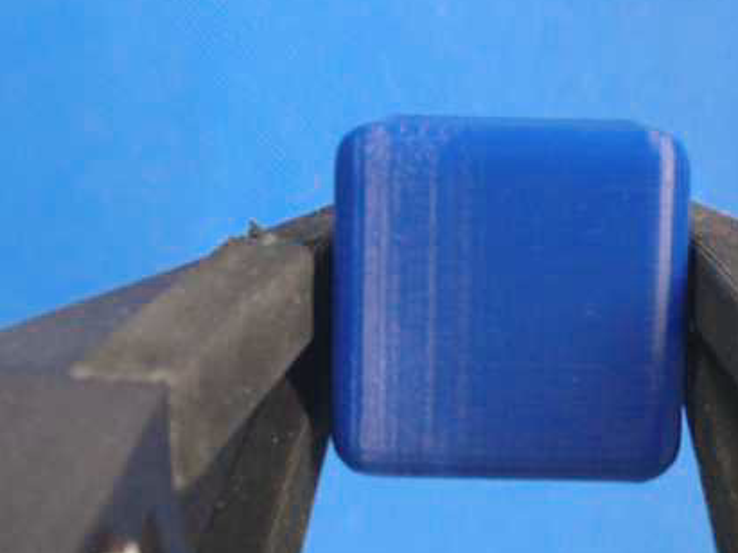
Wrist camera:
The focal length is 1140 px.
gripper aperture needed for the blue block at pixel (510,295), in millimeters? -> I'd put it at 40 millimeters.
